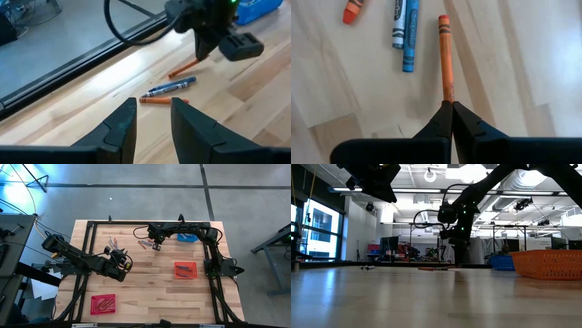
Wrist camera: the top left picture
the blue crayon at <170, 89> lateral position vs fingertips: 5 cm to the right.
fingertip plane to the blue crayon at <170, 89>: 24 cm.
